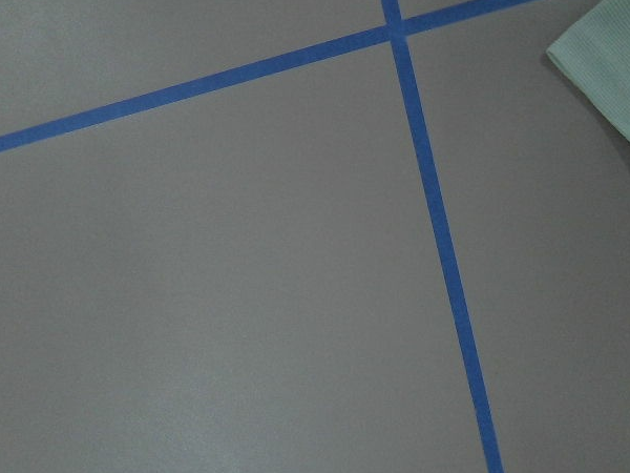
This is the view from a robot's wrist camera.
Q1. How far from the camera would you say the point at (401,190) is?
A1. about 31.3cm

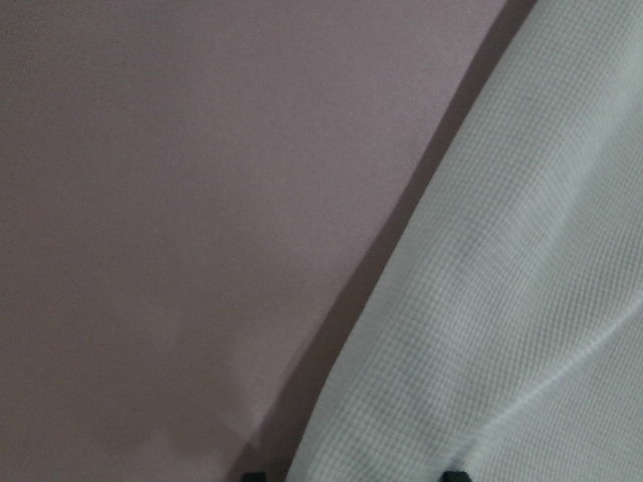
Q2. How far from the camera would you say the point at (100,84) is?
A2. about 14.2cm

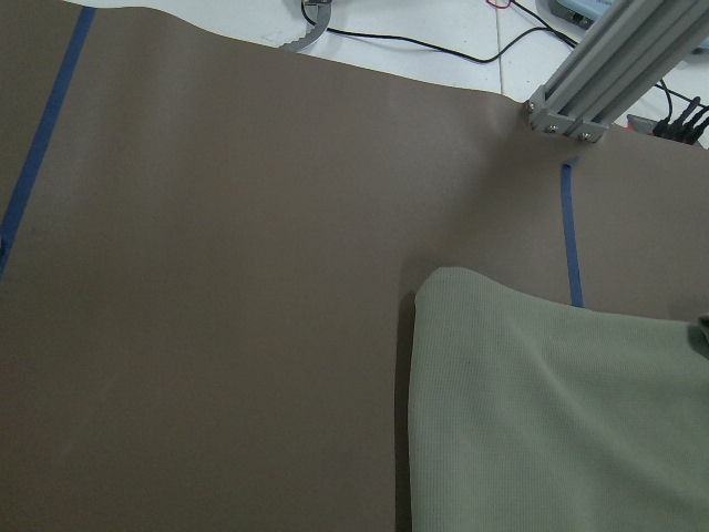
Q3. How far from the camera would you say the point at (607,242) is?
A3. about 42.8cm

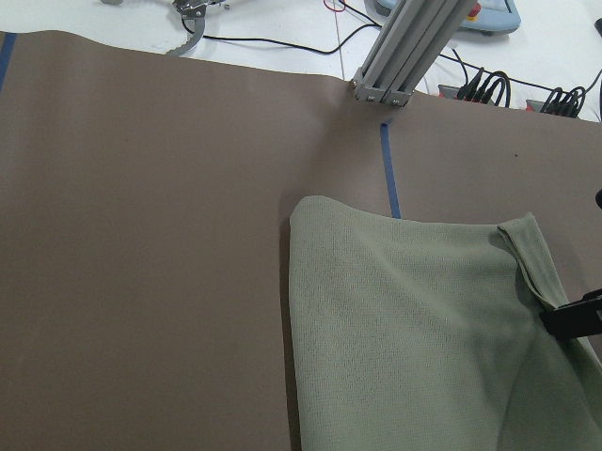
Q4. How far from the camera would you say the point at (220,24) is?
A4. about 65.9cm

